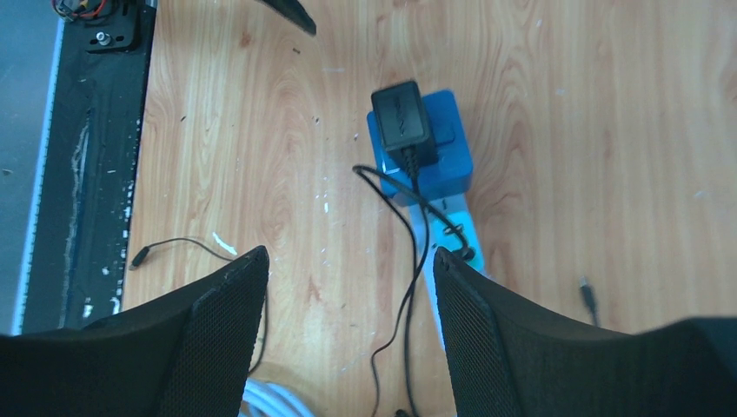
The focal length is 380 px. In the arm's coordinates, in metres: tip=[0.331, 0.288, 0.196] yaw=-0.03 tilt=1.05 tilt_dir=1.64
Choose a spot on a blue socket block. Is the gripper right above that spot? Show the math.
Blue socket block: pixel (443, 178)
Spot straight below the gripper: (392, 264)
Error right in the picture ≈ 0.041 m
Error up in the picture ≈ 0.049 m
Picture right, in the arm's axes = (cos(yaw), sin(yaw)) = (cos(-0.03), sin(-0.03)) = (1.000, -0.030)
Picture up, in the arm's axes = (-sin(yaw), cos(yaw)) = (0.030, 1.000)
Move = error right * picture right + error up * picture up = 0.041 * (1.000, -0.030) + 0.049 * (0.030, 1.000) = (0.042, 0.048) m
Target = tip + move = (0.331, 0.288) + (0.042, 0.048) = (0.373, 0.336) m
Distance to move = sqrt(0.042^2 + 0.048^2) = 0.064 m
Lined up (within 0.02 m)? 0.064 >= 0.02, so no
